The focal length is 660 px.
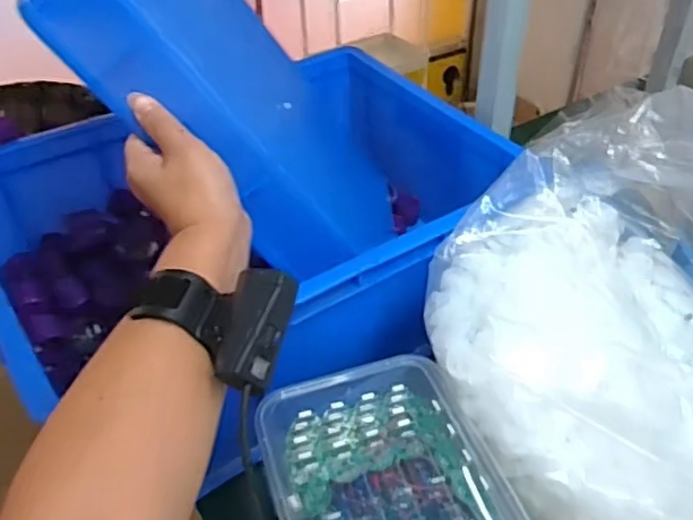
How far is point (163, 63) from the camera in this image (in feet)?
1.571

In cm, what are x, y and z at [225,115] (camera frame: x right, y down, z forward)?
(-8.7, -10.8, 50.8)

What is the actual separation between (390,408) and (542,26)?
225.5cm

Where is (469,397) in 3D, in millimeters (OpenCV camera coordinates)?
(91, 99, 472)

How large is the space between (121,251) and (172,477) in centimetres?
34.1

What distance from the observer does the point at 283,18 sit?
2097mm

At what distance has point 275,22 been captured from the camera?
209.7cm

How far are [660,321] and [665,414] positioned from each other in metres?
0.156

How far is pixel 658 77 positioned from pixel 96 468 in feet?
2.905

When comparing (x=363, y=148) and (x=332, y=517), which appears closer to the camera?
(x=332, y=517)

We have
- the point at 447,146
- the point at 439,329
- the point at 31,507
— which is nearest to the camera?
the point at 31,507

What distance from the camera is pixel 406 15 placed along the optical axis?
2.366 m

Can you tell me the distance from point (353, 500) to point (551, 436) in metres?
0.137

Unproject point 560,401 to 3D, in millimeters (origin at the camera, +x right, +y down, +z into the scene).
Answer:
(148, 97, 440)

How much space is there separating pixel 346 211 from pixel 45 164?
304mm

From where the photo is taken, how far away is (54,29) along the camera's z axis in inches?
17.72

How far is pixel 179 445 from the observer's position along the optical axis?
1.208 feet

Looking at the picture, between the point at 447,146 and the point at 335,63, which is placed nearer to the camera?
the point at 447,146

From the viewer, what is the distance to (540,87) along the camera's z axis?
8.078ft

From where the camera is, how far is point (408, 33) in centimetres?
242.5

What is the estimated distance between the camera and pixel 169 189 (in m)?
0.450

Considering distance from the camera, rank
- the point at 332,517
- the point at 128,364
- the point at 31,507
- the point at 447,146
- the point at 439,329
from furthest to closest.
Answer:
1. the point at 447,146
2. the point at 439,329
3. the point at 332,517
4. the point at 128,364
5. the point at 31,507

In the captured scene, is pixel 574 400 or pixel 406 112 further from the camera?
pixel 406 112
